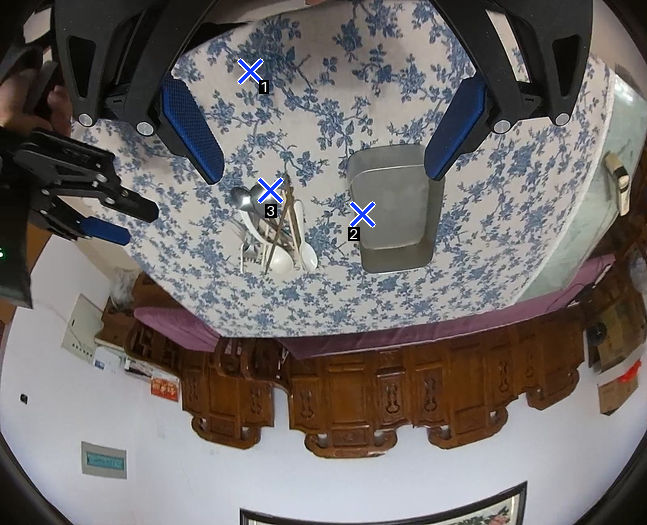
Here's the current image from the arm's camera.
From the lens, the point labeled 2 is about 39.1 cm away.
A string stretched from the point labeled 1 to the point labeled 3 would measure 17.7 cm.
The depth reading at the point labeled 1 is 22.1 cm.
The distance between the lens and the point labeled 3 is 35.6 cm.
